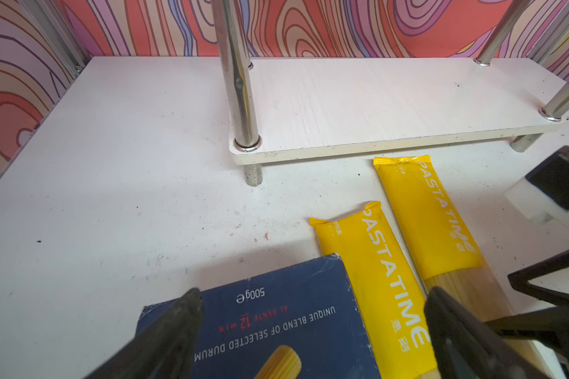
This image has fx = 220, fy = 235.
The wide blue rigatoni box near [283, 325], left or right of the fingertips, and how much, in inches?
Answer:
0.7 inches left
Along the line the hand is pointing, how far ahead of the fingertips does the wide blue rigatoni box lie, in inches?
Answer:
Approximately 1.1 inches
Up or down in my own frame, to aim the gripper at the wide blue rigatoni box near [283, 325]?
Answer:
Down
